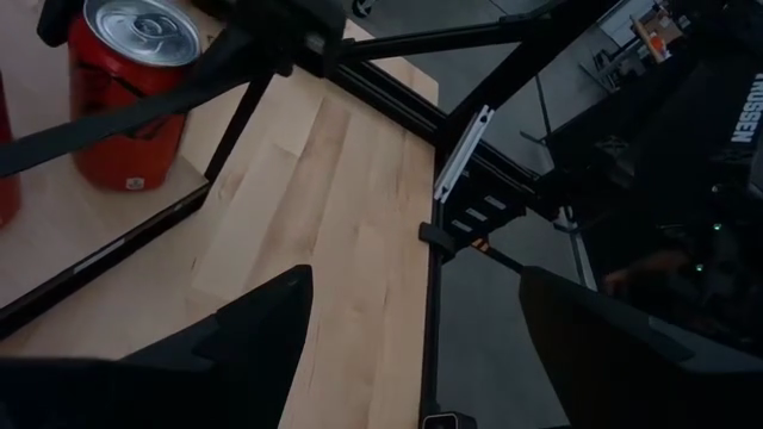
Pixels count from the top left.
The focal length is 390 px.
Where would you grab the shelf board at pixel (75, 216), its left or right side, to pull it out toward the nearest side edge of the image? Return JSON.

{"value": "left"}

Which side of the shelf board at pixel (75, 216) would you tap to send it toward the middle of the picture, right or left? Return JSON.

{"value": "left"}

